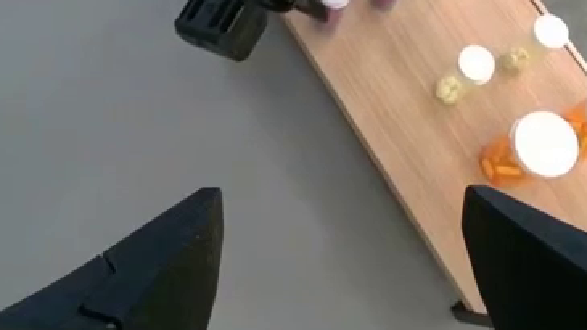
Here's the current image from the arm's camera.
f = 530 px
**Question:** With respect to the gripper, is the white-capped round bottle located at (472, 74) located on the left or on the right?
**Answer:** Right

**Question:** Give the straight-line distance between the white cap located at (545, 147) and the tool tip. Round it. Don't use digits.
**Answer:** Eleven inches

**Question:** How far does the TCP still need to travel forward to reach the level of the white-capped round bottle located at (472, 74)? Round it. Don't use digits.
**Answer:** Ten inches

